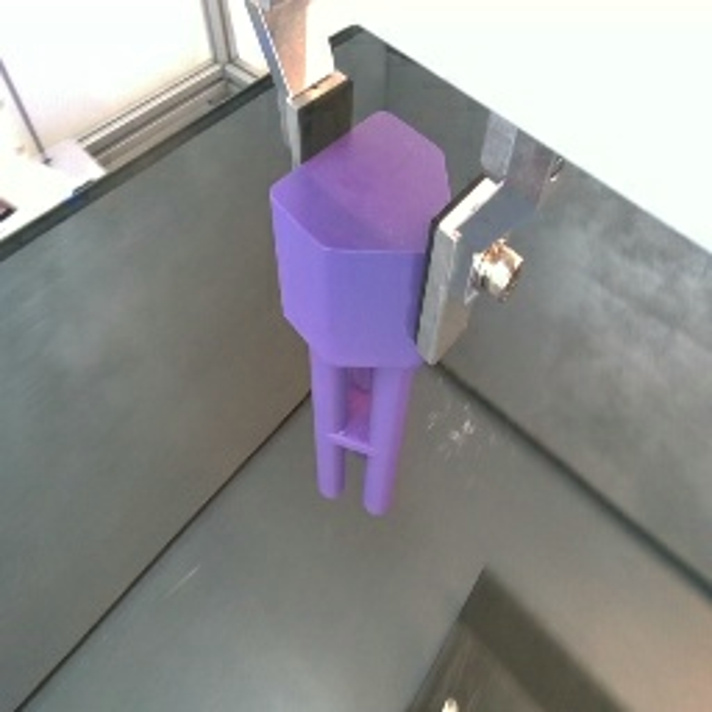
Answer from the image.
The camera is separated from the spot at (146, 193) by 363 millimetres.
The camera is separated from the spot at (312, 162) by 148 millimetres.
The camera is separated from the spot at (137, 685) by 327 millimetres.
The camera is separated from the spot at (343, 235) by 128 millimetres.
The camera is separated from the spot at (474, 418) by 430 millimetres.
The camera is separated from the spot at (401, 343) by 147 millimetres.
